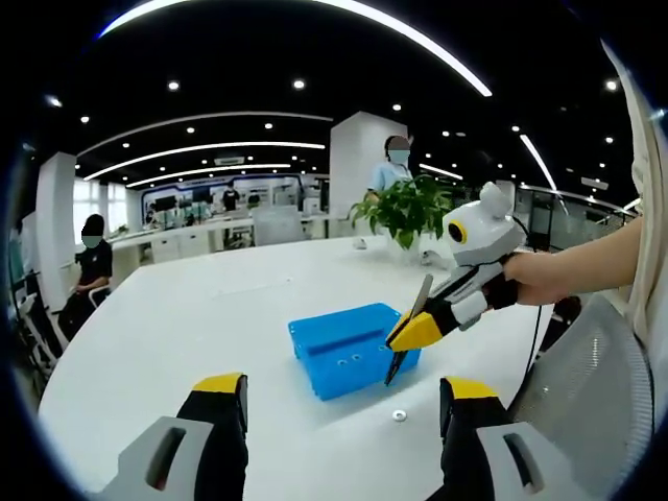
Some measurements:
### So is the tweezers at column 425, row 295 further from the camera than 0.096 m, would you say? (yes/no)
Yes

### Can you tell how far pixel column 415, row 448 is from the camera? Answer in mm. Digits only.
162

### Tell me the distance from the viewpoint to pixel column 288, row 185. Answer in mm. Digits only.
4688

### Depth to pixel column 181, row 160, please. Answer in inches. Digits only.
143.5

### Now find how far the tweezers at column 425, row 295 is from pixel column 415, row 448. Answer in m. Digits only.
0.162

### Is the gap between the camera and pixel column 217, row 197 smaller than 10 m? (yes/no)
Yes

